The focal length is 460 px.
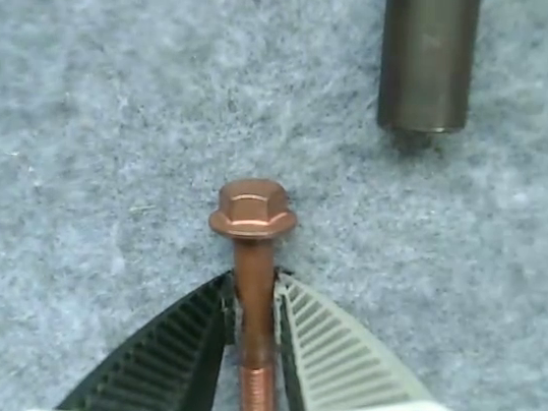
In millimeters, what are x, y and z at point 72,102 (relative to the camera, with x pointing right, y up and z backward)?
(-48, 24, -108)

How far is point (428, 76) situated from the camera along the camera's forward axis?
0.09m

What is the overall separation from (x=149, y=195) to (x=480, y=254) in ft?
0.26

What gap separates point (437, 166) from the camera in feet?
0.34

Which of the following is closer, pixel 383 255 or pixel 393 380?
pixel 393 380

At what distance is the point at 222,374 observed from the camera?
0.12m

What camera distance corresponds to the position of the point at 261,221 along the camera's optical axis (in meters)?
0.10

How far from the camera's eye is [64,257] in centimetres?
11.9

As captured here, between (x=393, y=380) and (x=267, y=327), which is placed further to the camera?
(x=267, y=327)

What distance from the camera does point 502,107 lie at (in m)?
0.10

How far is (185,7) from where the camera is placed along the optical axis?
100 mm

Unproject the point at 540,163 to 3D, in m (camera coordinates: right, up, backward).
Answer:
(0.057, 0.009, -0.101)

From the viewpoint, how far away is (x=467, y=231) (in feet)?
0.35

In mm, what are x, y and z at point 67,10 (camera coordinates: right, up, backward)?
(-46, 43, -103)

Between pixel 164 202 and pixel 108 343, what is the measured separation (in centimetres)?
4.5

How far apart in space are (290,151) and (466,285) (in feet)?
0.17

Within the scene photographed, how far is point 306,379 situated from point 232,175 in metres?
0.05

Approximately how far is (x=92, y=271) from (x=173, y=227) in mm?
26

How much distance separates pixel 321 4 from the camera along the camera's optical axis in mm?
97

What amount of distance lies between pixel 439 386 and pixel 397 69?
0.259 feet
